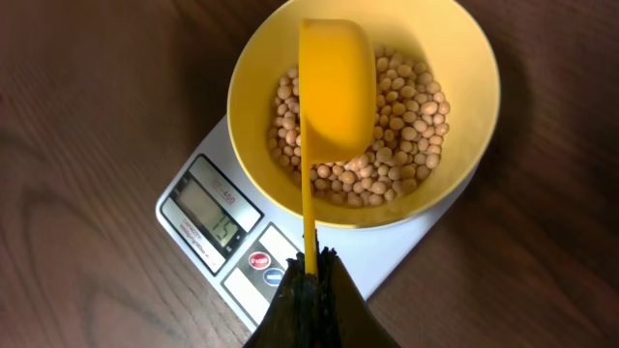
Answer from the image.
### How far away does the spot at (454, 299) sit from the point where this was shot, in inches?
7.4 in

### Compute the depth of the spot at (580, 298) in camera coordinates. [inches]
6.8 in

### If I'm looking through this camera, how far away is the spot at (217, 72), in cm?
26.0 cm

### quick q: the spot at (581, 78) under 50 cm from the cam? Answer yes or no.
Yes

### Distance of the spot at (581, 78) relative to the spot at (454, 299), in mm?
159 mm

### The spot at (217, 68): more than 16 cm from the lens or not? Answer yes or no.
Yes

